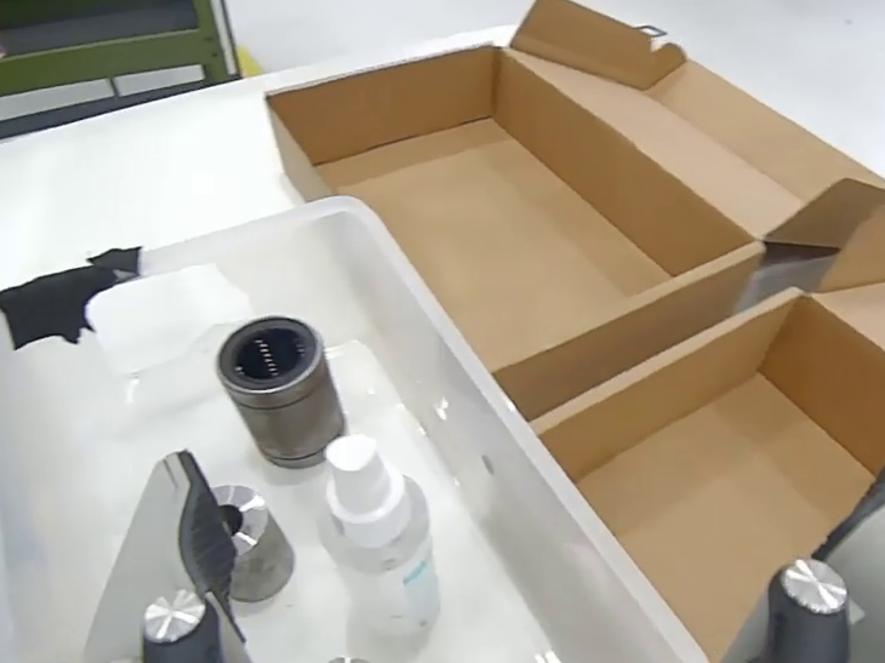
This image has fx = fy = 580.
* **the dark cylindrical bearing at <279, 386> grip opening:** 4.8cm.
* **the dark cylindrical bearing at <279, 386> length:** 7.9cm.
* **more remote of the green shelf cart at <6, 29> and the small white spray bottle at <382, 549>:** The green shelf cart.
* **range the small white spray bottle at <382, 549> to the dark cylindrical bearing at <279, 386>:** 11.3cm.
